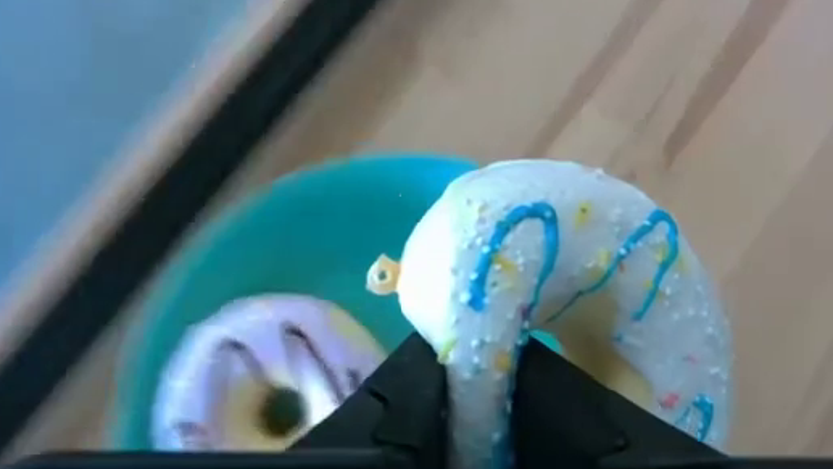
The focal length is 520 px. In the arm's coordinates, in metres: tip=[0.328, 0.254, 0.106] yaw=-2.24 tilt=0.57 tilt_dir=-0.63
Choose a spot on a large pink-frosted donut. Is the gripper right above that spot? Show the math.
Large pink-frosted donut: pixel (258, 369)
Where the gripper would land: (478, 350)
Offset right in the image ≈ -0.067 m
Offset up in the image ≈ -0.004 m
Image right, in the arm's axes = (cos(yaw), sin(yaw)) = (cos(-2.24), sin(-2.24)) = (-0.620, -0.784)
Image up, in the arm's axes = (-sin(yaw), cos(yaw)) = (0.784, -0.620)
Move = offset right × image right + offset up × image up = -0.067 × (-0.620, -0.784) + (-0.004) × (0.784, -0.620) = (0.038, 0.055) m
Target = tip + move = (0.328, 0.254) + (0.038, 0.055) = (0.366, 0.309) m
Distance to move = √(0.038² + 0.055²) = 0.067 m
Lined up (within 0.02 m)? 0.067 ≥ 0.02, so no
